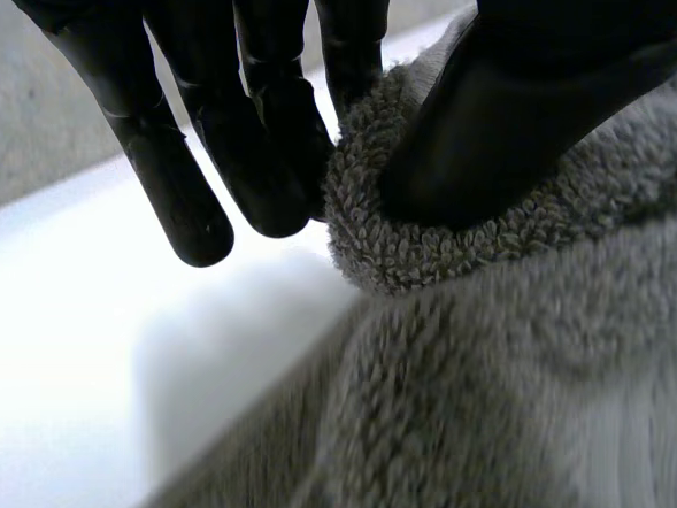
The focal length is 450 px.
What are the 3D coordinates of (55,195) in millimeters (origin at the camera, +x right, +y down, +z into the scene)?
(-322, -66, 508)

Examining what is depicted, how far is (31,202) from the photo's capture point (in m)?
0.508

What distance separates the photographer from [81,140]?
0.554 metres

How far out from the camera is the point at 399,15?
740mm

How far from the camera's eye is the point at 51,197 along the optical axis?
50.8cm

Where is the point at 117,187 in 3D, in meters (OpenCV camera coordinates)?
(-0.230, -0.069, 0.467)

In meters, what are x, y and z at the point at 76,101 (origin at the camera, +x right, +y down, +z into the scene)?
(-0.316, -0.184, 0.539)

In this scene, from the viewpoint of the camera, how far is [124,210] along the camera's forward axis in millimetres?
399

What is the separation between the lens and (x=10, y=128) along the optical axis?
0.513 m

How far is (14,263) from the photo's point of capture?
1.203 ft

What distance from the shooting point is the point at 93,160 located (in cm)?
56.8

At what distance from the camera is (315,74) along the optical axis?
67.5 centimetres
